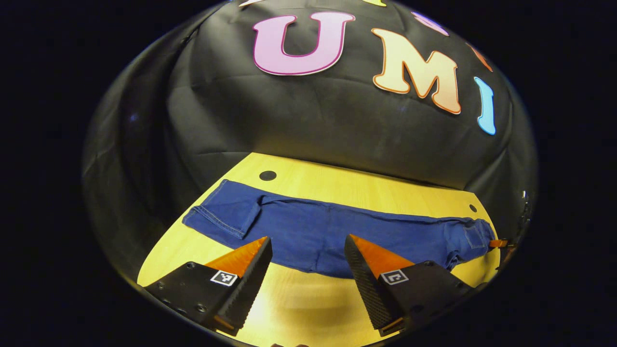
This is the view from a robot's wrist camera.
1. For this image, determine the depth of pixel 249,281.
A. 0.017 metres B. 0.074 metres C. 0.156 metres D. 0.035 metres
B.
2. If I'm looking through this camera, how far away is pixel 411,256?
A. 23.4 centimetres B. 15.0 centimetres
A.
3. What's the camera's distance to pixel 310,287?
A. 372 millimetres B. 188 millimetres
B.
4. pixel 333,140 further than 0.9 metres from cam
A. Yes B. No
B.
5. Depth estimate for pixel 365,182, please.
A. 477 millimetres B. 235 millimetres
A.
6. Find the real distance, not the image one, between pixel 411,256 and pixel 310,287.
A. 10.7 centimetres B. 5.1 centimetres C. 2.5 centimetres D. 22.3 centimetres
D.
